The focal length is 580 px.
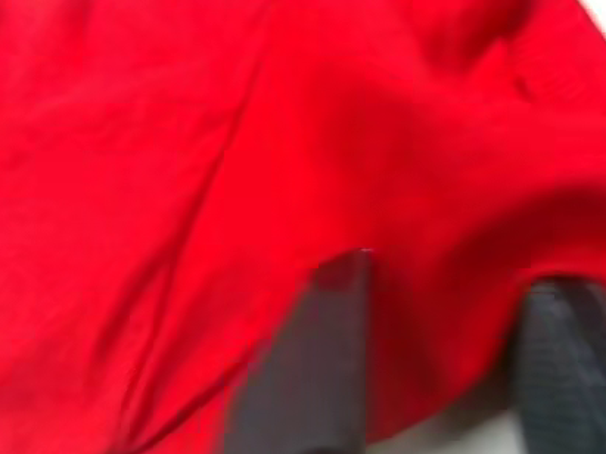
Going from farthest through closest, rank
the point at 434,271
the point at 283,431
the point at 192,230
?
the point at 192,230
the point at 434,271
the point at 283,431

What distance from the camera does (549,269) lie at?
7.5 centimetres

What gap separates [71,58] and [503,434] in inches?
5.15

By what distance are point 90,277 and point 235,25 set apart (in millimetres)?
72

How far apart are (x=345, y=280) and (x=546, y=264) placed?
0.027 m

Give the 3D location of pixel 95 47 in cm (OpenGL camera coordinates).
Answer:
(-5.2, 4.5, -15.0)

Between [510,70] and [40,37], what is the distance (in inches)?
4.53

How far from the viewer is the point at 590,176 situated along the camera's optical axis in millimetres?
71

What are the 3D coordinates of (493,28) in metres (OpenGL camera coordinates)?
(0.041, 0.043, -0.121)

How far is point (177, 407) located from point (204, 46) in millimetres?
88

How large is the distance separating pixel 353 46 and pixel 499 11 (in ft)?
0.113

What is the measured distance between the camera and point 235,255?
4.25 inches

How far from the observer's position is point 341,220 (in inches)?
4.05

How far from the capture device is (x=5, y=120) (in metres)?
0.141

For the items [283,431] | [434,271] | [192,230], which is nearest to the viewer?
[283,431]

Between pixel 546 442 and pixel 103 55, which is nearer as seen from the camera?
pixel 546 442

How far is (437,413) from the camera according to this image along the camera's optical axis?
0.284 feet

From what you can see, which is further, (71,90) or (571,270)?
(71,90)

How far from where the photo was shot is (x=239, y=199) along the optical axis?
0.383 feet

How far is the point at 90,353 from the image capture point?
0.340ft

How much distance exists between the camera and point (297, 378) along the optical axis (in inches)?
2.55

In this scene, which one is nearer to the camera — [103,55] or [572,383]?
[572,383]

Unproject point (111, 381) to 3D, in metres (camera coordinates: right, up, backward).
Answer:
(-0.032, -0.026, -0.100)
